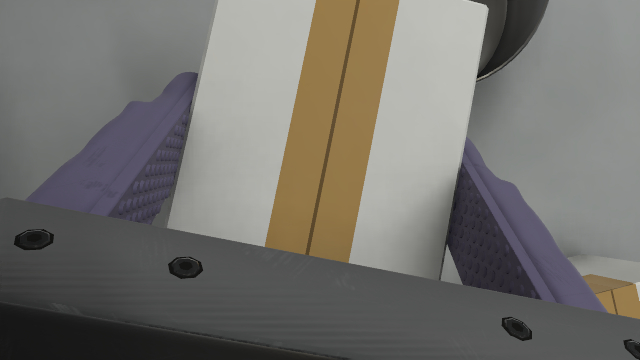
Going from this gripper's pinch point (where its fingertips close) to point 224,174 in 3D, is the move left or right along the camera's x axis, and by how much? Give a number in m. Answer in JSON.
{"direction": "left", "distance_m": 0.030}

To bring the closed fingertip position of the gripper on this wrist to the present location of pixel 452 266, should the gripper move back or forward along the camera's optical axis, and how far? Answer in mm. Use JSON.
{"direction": "forward", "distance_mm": 162}

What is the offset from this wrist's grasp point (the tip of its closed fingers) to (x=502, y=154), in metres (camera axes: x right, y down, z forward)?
(0.134, -0.001, 0.171)

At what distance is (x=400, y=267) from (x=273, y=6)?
92 mm

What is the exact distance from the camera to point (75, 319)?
5.6 centimetres

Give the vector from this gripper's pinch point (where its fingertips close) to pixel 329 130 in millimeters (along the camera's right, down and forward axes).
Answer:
(2, 3, -33)

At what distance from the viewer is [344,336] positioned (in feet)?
0.209

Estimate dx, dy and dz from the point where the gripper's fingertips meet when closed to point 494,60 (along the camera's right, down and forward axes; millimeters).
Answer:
(122, -66, 153)

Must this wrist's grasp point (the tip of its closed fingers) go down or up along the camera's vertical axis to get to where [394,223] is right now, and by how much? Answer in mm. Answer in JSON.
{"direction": "down", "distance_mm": 32}

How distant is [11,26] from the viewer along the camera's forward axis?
31.9cm

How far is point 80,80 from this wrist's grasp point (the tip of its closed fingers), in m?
0.218

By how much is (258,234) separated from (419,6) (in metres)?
0.091

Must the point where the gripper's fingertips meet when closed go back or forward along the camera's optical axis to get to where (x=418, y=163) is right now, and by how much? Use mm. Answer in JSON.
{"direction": "back", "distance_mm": 30}

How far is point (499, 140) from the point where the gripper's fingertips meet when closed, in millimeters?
217

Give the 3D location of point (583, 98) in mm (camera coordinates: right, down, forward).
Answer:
(201, -62, 366)

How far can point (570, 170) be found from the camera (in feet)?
1.186

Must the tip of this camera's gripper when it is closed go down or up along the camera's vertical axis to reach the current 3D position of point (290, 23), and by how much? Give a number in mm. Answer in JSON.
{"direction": "up", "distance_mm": 31}

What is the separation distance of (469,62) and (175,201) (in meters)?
0.105

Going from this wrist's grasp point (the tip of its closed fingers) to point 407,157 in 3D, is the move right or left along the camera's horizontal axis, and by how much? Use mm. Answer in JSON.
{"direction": "right", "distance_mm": 27}

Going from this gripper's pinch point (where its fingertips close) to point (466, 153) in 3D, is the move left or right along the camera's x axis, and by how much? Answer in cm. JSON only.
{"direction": "right", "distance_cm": 5.0}
